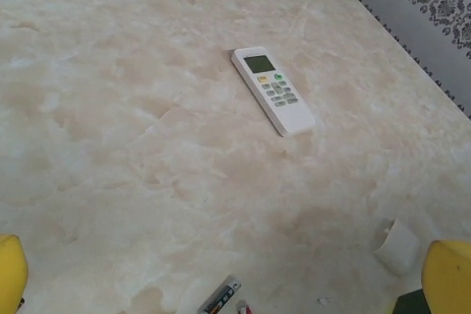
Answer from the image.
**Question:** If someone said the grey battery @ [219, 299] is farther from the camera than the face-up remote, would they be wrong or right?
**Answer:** Wrong.

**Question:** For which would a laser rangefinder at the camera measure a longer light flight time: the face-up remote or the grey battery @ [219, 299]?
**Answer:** The face-up remote.

